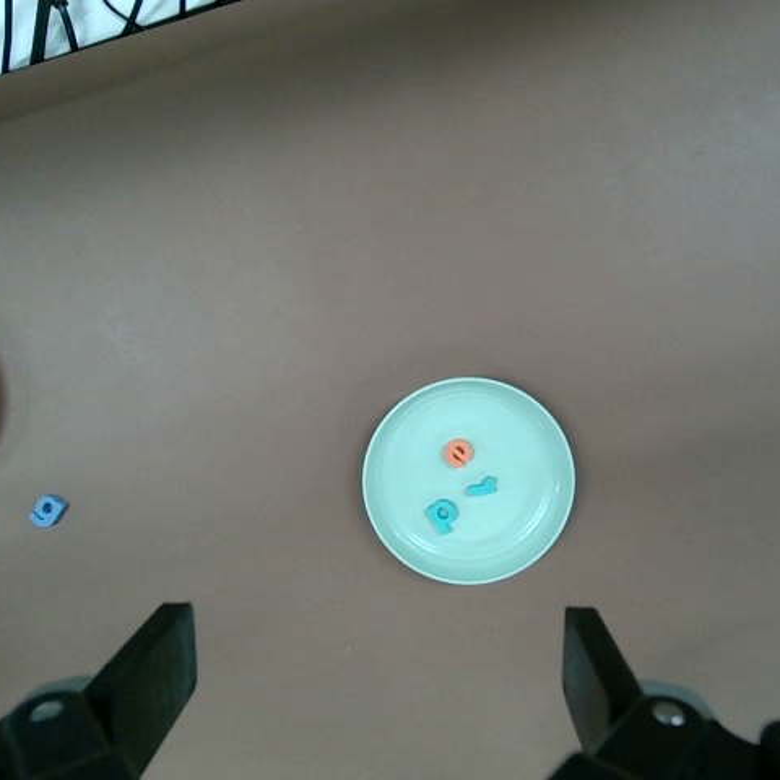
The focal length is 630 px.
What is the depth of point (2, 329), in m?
0.606
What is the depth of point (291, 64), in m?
0.575
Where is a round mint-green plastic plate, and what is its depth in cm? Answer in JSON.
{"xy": [504, 528], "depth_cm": 61.3}
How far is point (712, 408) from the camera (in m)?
0.600
